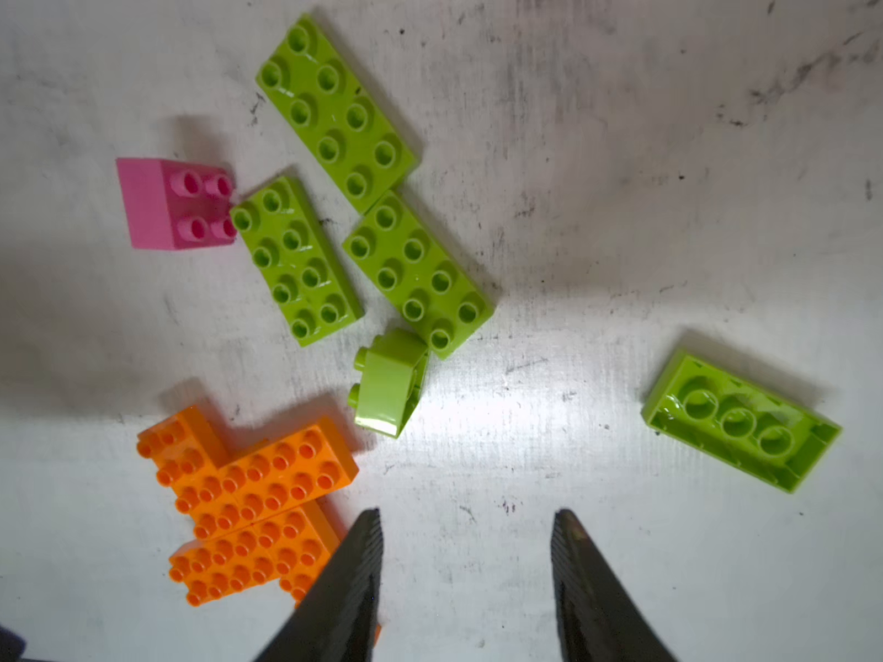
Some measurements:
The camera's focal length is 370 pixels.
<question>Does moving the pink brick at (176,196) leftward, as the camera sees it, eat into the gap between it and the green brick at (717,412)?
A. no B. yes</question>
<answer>A</answer>
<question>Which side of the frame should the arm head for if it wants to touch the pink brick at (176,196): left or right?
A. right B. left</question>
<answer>B</answer>
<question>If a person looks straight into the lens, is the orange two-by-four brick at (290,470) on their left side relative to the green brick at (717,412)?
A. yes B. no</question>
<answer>B</answer>
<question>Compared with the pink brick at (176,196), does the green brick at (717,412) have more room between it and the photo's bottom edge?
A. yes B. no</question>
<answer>B</answer>
